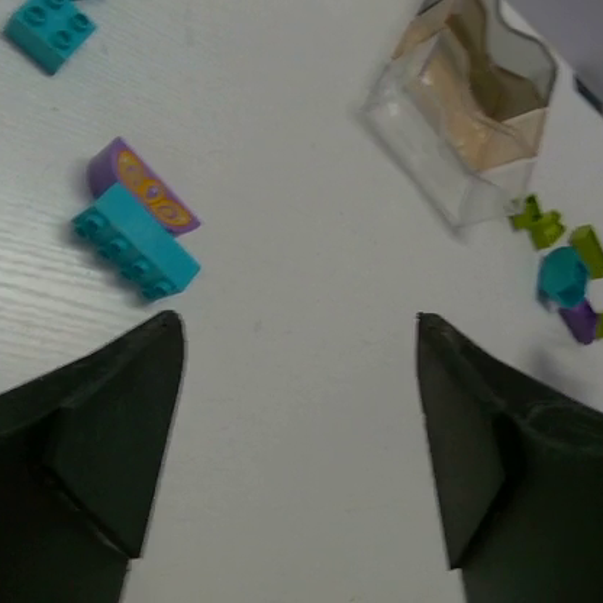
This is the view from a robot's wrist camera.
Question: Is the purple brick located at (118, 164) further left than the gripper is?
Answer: Yes.

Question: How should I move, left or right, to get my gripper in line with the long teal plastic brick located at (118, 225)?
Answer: Left.

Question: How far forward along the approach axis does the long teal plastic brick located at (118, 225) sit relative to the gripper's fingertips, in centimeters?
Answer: Roughly 11.1cm.

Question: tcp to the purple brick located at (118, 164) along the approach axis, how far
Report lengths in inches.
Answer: Roughly 5.5in.

